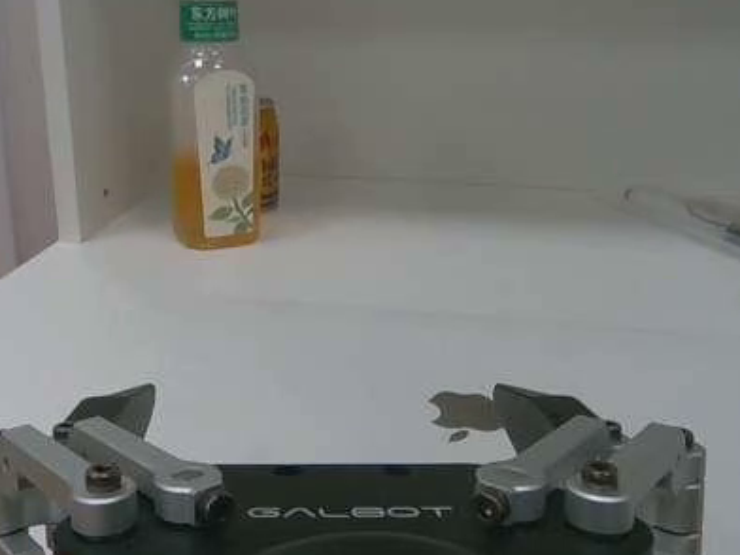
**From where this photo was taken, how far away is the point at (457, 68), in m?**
Approximately 0.69 m

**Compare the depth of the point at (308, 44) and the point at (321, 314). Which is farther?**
The point at (308, 44)

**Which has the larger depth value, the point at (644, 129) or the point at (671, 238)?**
The point at (644, 129)

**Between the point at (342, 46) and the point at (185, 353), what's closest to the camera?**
The point at (185, 353)

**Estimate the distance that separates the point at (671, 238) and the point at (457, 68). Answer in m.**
Approximately 0.24 m

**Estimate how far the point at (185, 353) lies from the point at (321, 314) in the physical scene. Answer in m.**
Approximately 0.09 m

